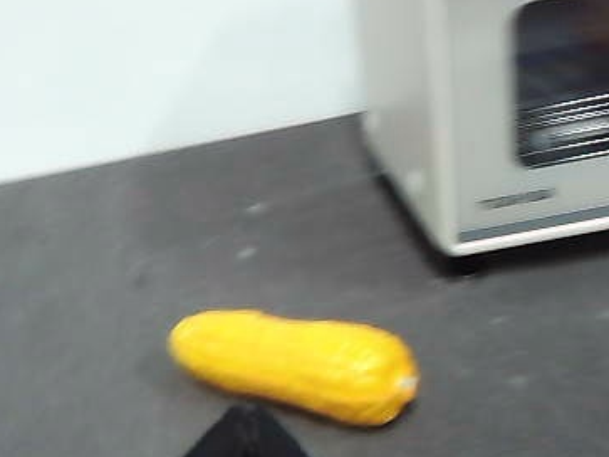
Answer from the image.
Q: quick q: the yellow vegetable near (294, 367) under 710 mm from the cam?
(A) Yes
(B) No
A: A
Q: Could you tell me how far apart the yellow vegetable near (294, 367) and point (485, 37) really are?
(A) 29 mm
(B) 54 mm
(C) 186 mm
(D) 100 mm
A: C
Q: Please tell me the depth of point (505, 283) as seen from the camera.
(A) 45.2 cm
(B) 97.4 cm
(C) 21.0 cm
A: A
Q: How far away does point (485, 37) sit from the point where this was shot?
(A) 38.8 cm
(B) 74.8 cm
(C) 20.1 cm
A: A
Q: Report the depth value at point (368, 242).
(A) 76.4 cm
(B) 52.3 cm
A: B
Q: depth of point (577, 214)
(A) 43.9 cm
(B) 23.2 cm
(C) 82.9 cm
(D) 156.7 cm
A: A
